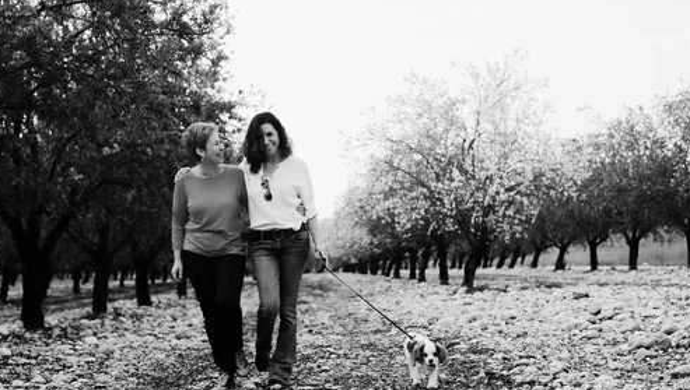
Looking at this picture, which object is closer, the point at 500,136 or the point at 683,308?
the point at 683,308

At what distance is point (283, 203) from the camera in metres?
7.79

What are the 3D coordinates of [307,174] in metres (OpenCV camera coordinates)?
(-0.42, -0.23, 7.95)

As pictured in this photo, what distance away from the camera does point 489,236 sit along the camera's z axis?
103 feet

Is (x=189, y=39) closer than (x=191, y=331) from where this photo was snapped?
Yes

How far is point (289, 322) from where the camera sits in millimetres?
7983

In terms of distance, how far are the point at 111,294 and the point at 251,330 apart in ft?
144

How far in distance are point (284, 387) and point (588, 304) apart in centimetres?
1038

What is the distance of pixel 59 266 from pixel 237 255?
5577cm

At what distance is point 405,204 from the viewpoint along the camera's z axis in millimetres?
36207

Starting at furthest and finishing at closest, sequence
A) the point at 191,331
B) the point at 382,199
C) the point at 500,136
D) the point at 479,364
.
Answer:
the point at 382,199 → the point at 500,136 → the point at 191,331 → the point at 479,364

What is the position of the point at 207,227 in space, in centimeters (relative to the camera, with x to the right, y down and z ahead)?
(-150, 35, 788)

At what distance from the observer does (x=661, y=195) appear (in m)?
49.8

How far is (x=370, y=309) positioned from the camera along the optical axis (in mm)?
23686

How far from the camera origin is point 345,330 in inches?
623

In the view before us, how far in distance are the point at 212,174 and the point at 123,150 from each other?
11363 mm

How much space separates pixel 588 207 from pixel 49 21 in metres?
47.2

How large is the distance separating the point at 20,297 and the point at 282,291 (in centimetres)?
5641

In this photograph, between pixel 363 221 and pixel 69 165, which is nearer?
pixel 69 165

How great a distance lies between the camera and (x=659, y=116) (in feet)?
174

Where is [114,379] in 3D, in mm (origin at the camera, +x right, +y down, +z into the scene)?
(-3222, 2580, 10106)

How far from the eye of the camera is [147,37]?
12332mm

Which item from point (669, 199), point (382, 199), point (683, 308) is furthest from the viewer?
point (669, 199)
